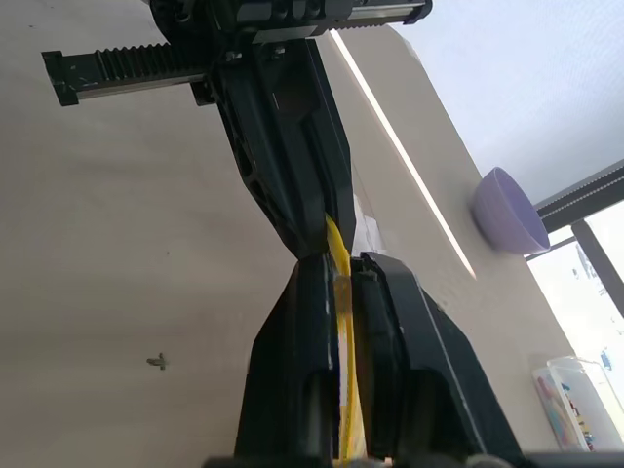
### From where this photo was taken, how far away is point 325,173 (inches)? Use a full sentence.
The z-distance from the camera to point 325,173 is 4.8 inches.

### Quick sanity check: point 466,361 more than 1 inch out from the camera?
yes

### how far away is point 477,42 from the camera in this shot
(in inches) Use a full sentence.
By my estimate, point 477,42 is 33.5 inches from the camera.

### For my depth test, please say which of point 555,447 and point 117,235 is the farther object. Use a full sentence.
Depth comparison of point 555,447 and point 117,235: the farther is point 555,447.

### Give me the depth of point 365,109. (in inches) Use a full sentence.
Point 365,109 appears at a camera distance of 17.8 inches.

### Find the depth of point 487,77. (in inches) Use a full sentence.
Point 487,77 sits 33.0 inches from the camera.

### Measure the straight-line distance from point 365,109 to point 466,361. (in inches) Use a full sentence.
distance from point 365,109 to point 466,361 is roughly 16.8 inches

